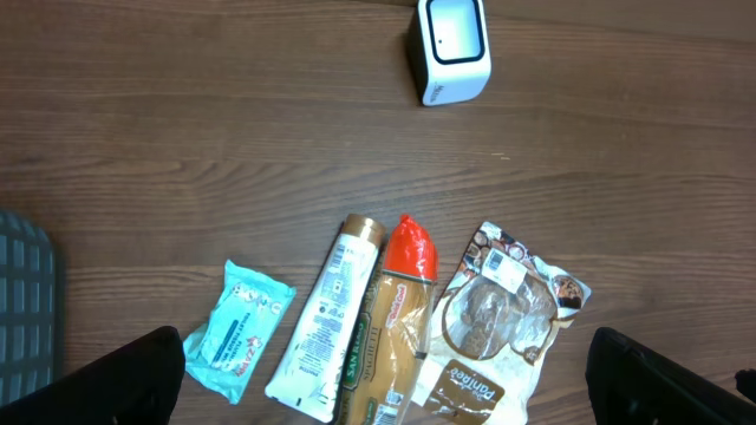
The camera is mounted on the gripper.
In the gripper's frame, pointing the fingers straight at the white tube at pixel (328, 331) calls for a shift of 5.3 cm left and 21.6 cm down.
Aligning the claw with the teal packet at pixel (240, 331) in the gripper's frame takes 14.2 cm left and 20.8 cm down.
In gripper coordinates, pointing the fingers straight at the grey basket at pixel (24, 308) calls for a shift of 29.1 cm left and 13.5 cm down.
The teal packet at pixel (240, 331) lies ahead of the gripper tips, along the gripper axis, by 22.7 cm.
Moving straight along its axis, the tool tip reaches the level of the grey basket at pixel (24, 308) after 17.4 cm.
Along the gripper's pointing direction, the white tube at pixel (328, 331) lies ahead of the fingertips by 23.6 cm.
